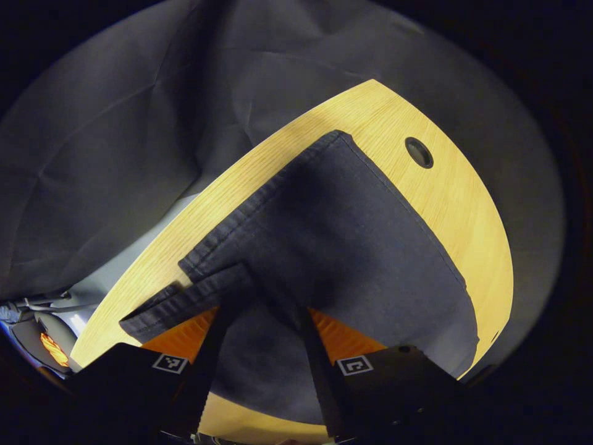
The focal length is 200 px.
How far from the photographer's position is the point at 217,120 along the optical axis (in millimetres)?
514

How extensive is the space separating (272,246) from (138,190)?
0.645m

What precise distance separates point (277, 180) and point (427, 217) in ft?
0.638

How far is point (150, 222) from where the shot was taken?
73.7 centimetres

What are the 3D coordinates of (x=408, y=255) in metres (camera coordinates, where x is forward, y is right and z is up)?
(0.199, 0.130, -0.041)

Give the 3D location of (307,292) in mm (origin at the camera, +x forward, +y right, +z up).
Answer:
(166, 11, -70)

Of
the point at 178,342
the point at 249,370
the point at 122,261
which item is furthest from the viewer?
the point at 122,261

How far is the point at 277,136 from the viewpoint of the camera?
0.632ft

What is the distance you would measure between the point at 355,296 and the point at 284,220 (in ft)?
0.359

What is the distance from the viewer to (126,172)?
412 mm

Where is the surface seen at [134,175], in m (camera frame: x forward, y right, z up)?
(0.444, -0.494, 0.175)

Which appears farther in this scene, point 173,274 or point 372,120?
point 372,120

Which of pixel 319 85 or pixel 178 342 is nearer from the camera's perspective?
pixel 178 342

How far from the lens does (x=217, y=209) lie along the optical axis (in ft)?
0.539

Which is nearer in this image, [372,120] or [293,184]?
[293,184]

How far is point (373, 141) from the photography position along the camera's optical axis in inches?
8.73

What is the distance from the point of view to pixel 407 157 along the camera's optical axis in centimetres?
23.1

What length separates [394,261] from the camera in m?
0.193

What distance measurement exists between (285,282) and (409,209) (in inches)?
6.65

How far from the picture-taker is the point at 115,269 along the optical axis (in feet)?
2.439

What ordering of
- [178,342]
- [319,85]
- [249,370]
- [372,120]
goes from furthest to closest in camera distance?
1. [319,85]
2. [372,120]
3. [249,370]
4. [178,342]

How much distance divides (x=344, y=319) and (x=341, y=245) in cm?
8.5
